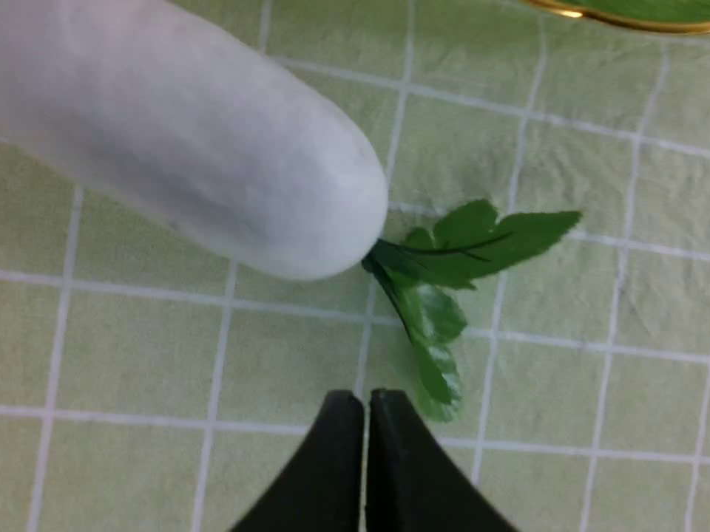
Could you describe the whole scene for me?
A white, radish-like vegetable with green leaves lies on a pale green cloth patterned with white grid lines. The dark tips of a gripper reach in from the bottom edge. At the top right, part of something with a shiny gold rim and a green interior can be seen.
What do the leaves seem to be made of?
Shiny plastic or fabric
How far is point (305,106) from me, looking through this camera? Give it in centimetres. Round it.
18
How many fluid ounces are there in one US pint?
There are 16 US fluid ounces in one US pint.
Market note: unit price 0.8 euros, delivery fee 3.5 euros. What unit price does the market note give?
The unit price is 0.8 euros.
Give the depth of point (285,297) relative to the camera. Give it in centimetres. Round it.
22
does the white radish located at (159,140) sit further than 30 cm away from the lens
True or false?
false
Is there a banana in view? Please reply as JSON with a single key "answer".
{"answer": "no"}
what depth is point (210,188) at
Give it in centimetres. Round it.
17
